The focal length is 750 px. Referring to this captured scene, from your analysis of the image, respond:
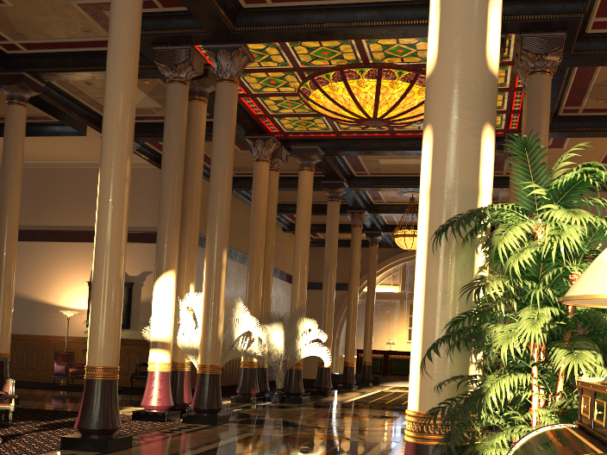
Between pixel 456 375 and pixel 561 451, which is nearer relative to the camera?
pixel 561 451

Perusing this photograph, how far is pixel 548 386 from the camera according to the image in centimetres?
299

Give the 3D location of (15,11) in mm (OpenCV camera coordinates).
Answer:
(-4451, -3258, 12296)

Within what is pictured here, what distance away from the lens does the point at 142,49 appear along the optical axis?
12632mm

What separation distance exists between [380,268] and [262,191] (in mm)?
16866

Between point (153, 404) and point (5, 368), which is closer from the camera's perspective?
point (5, 368)

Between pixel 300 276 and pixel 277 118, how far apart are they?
350 cm

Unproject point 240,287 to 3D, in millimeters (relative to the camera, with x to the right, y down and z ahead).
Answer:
(-2025, 1996, 24885)

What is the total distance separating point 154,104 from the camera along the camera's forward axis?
16313 millimetres

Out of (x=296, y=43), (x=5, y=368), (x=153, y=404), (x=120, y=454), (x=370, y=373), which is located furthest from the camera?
(x=370, y=373)

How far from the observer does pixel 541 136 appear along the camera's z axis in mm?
10913

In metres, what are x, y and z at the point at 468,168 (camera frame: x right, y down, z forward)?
(0.77, -0.27, 3.53)

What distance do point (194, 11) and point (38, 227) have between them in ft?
42.0

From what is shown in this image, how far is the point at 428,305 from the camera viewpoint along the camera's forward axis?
348 cm

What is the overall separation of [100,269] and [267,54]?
6.16 m

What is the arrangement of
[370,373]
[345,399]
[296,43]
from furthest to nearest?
[370,373]
[345,399]
[296,43]

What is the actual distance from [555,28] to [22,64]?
357 inches

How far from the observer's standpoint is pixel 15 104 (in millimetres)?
13975

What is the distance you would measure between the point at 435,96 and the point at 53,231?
19.8 meters

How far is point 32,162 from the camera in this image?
22.4 m

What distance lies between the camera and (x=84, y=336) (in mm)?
21160

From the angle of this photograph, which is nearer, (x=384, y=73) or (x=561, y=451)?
(x=561, y=451)

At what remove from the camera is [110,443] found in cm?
792
